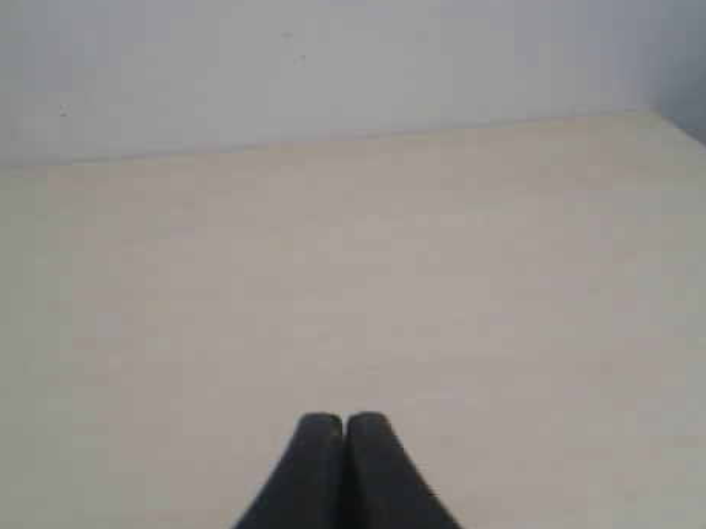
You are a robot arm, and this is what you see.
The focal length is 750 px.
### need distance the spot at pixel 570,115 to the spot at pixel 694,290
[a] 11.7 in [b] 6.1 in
[a]

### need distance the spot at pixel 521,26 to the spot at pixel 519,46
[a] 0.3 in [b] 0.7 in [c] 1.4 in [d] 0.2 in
[b]

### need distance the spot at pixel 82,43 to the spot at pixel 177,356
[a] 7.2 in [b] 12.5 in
[b]

